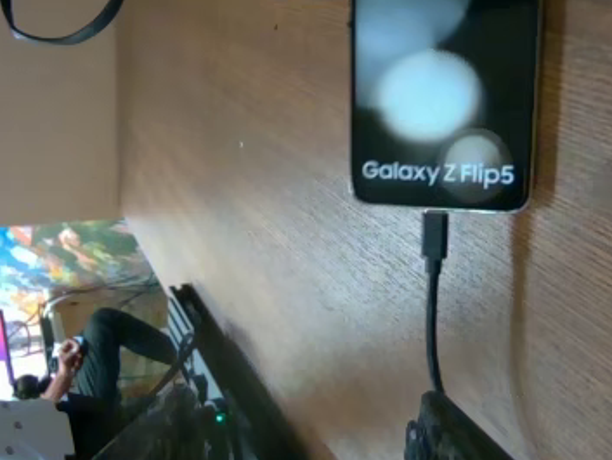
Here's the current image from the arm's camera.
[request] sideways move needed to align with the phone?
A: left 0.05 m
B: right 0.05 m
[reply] B
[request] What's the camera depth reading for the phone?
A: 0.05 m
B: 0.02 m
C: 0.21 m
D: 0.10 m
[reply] C
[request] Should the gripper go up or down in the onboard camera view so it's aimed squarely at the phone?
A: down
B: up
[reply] B
